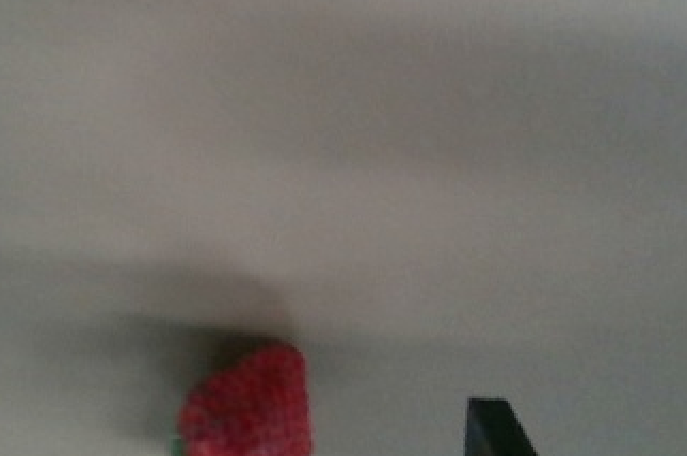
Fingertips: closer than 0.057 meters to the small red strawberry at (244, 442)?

Yes.

